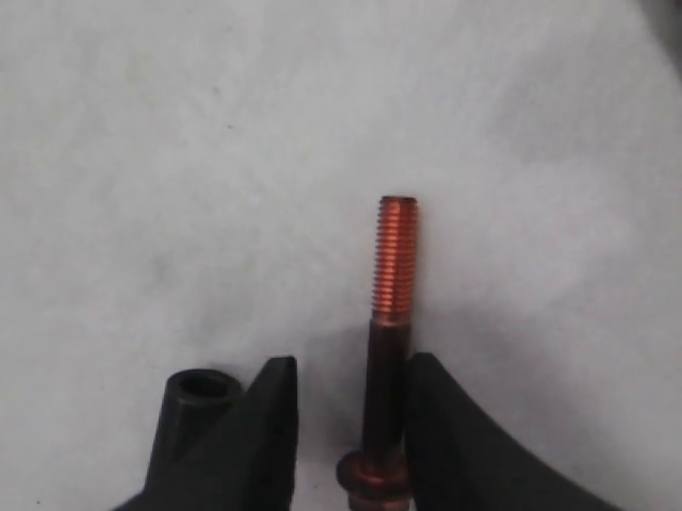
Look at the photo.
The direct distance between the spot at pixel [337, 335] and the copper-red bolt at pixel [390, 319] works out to 2.3 centimetres.
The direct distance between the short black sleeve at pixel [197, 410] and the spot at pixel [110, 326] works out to 3.6 centimetres.
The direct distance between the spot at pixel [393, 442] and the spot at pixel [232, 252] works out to 5.7 centimetres.
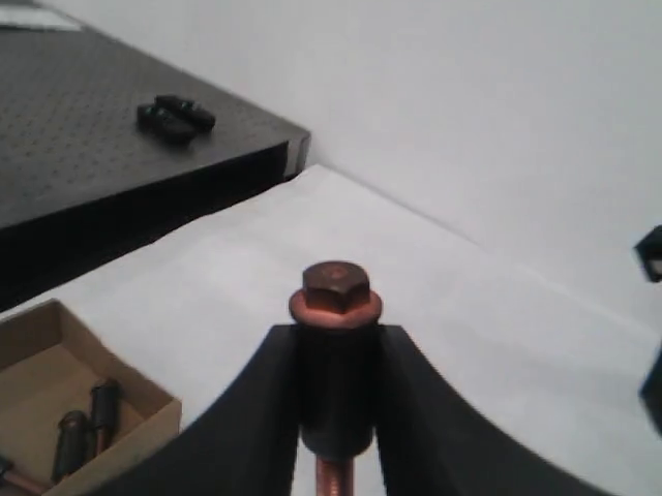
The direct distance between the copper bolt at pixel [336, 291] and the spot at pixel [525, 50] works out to 63.6 centimetres.
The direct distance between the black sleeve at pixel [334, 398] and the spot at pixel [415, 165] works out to 70.2 centimetres.
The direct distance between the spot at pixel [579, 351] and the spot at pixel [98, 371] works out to 52.1 centimetres.
